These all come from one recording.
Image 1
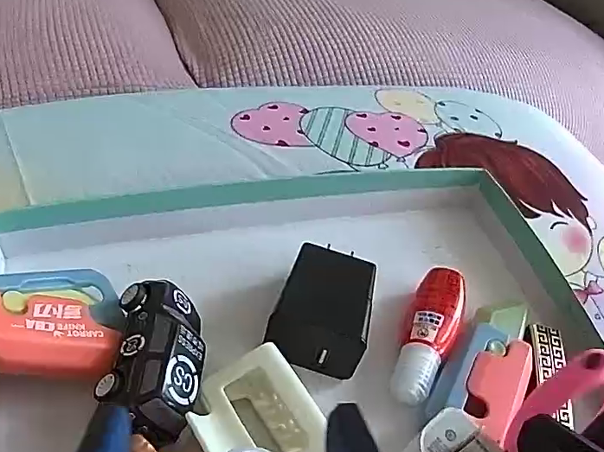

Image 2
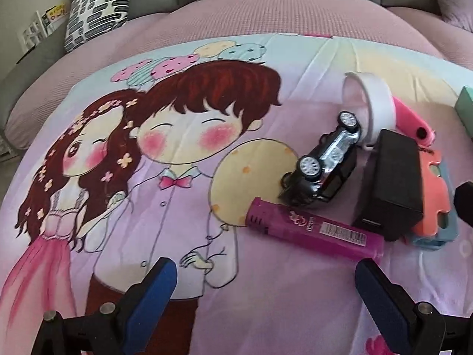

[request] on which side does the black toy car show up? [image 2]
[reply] Right.
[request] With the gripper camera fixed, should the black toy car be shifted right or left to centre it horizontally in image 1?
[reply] Right.
